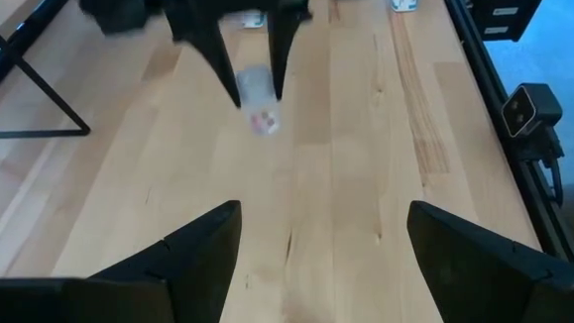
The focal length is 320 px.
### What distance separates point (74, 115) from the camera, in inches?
Approx. 16.1 in

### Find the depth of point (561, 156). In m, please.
Approx. 0.297 m

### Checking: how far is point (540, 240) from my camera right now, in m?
Approx. 0.294 m

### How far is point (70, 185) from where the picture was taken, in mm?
Approx. 387 mm

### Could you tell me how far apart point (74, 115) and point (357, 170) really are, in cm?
Approx. 35.7 cm

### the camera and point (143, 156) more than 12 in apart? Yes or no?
Yes

